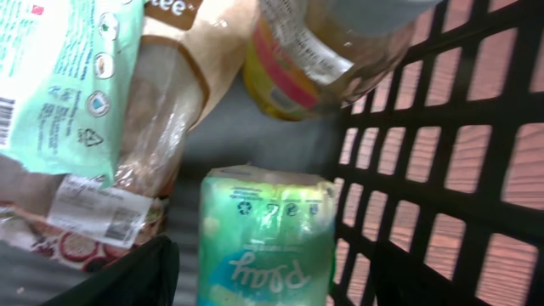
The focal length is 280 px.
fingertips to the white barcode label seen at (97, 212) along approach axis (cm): 5.6
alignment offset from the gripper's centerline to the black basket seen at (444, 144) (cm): right by 7.2; up by 2.5
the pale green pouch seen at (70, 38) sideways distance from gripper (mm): left by 98
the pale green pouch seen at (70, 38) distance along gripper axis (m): 0.073
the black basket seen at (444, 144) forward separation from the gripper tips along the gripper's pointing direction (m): 0.033
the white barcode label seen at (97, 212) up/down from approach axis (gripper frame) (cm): down by 2.8
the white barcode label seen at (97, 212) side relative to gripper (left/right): left
